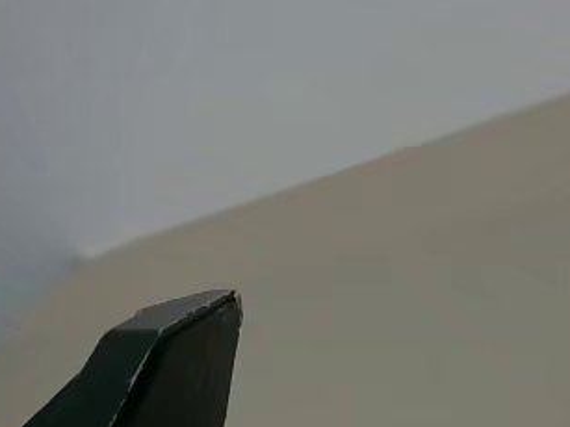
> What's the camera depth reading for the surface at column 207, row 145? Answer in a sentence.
By my estimate, the surface at column 207, row 145 is 796 millimeters from the camera.
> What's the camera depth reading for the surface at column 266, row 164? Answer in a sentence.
By my estimate, the surface at column 266, row 164 is 785 millimeters from the camera.
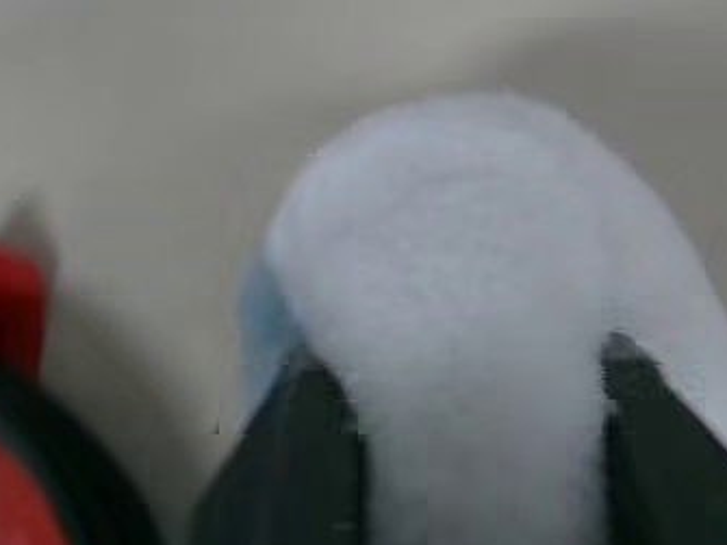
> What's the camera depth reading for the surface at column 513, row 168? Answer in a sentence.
By my estimate, the surface at column 513, row 168 is 83 millimeters from the camera.
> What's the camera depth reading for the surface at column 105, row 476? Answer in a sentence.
By my estimate, the surface at column 105, row 476 is 158 millimeters from the camera.
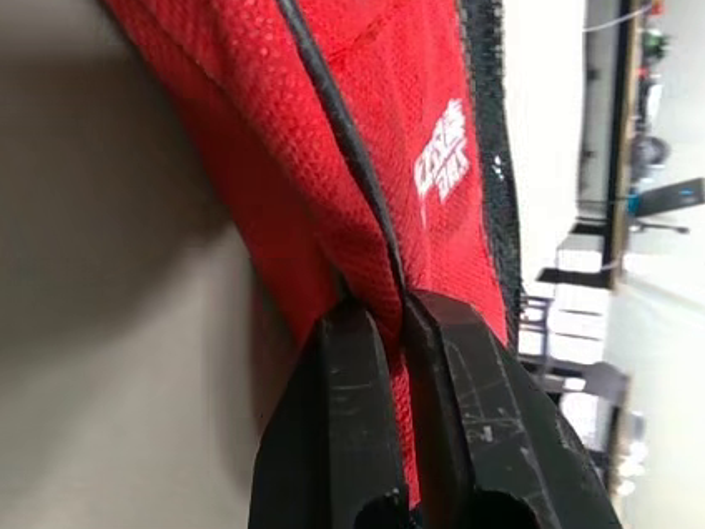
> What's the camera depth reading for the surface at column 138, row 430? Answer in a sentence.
By my estimate, the surface at column 138, row 430 is 107 millimeters from the camera.
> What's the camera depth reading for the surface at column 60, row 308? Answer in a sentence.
By my estimate, the surface at column 60, row 308 is 87 millimeters from the camera.
